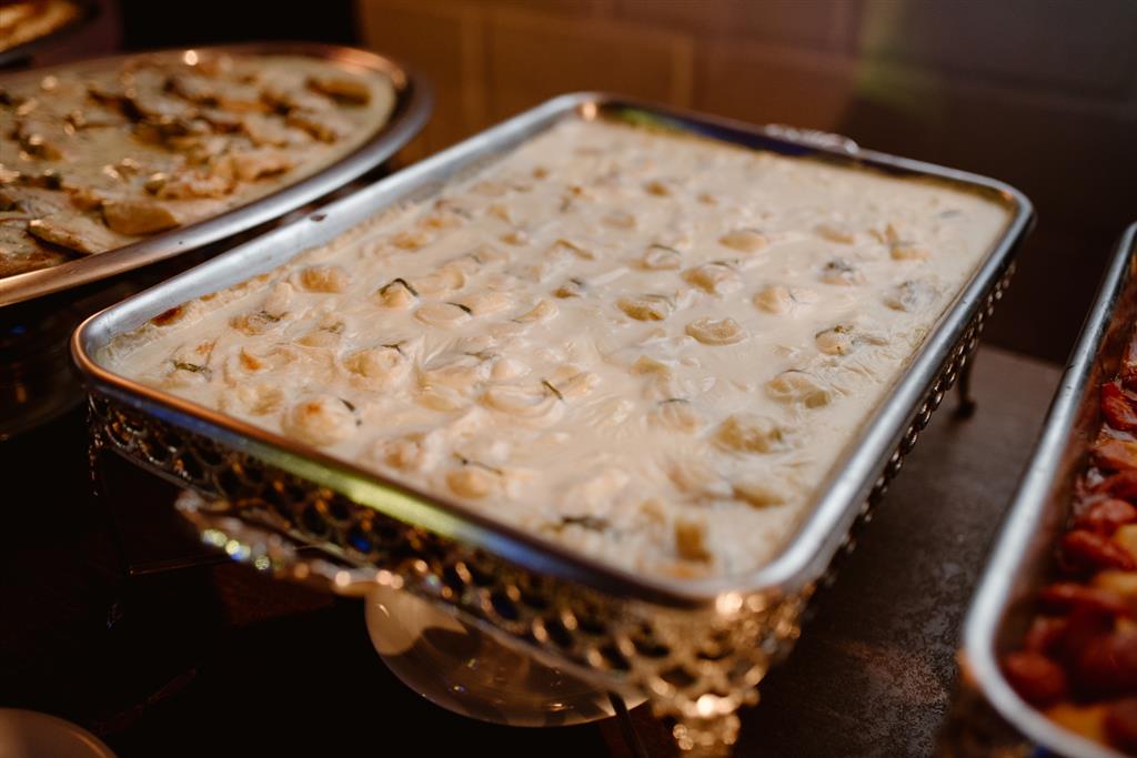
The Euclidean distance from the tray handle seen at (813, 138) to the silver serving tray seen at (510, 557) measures 49.4 cm.
